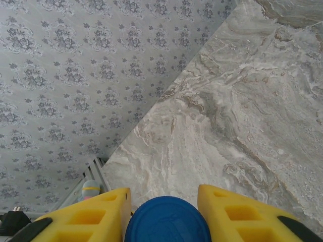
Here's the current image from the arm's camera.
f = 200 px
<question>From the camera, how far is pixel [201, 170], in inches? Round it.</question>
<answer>17 inches</answer>
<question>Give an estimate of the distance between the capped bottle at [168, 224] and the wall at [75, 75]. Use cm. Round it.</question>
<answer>51 centimeters</answer>
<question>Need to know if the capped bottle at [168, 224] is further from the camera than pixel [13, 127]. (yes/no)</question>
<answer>no</answer>
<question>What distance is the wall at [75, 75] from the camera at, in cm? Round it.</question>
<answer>51 centimeters</answer>
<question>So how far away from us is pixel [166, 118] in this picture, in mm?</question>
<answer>563 millimeters</answer>
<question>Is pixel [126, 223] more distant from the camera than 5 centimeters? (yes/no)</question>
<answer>yes</answer>
